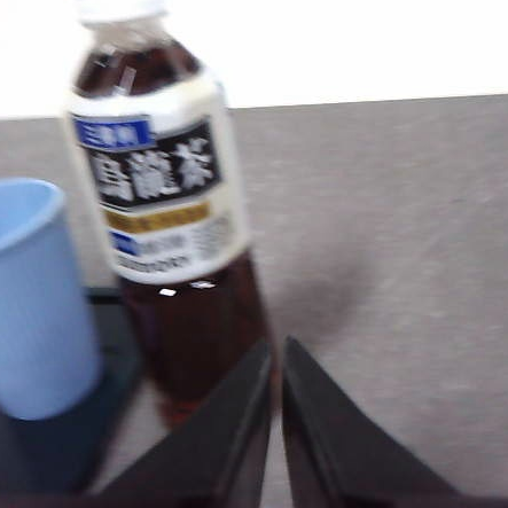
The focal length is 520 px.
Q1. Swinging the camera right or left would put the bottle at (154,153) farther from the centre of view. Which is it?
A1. right

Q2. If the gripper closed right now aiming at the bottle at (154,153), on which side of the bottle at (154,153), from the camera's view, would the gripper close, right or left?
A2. right

